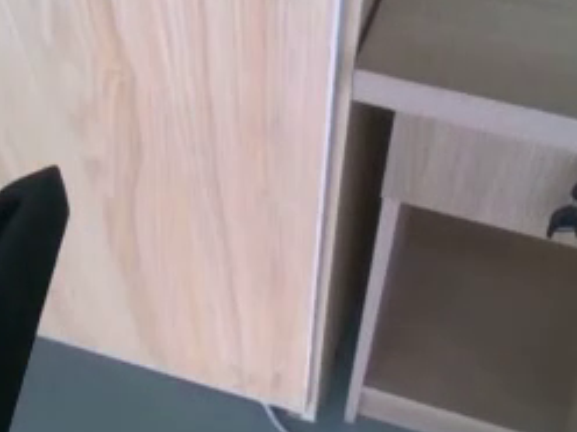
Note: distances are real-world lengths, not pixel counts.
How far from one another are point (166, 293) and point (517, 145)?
1.538ft

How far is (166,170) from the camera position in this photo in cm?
66.1

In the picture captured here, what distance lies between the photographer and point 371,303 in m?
0.796

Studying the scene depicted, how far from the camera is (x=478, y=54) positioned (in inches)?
19.88

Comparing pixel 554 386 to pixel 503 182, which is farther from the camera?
pixel 554 386

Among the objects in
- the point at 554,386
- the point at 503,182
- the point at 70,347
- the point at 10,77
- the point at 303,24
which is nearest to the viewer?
the point at 303,24

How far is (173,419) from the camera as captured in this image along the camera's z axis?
3.581ft

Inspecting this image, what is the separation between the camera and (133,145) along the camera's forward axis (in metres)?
0.644

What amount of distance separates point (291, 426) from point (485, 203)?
2.014ft

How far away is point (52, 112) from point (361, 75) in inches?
11.28

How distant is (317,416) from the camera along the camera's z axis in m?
1.098

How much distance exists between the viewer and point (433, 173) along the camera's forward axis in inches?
22.44

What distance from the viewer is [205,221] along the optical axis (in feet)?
2.331

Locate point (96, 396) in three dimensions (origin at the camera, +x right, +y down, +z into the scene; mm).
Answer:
(-281, 264, 1110)

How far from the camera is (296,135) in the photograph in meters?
0.570

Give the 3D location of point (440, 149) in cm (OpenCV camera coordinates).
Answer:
(10.7, -4.6, 54.6)

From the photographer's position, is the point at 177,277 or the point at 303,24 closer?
the point at 303,24

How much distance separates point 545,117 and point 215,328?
0.519 meters

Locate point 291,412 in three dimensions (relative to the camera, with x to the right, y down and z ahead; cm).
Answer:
(0.3, 28.3, 109.2)

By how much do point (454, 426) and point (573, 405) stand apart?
5.98 inches

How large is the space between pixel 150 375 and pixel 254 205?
0.559 m

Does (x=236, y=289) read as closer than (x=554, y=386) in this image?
Yes

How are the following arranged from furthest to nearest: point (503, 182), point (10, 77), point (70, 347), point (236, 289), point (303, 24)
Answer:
point (70, 347) > point (236, 289) > point (10, 77) > point (503, 182) > point (303, 24)
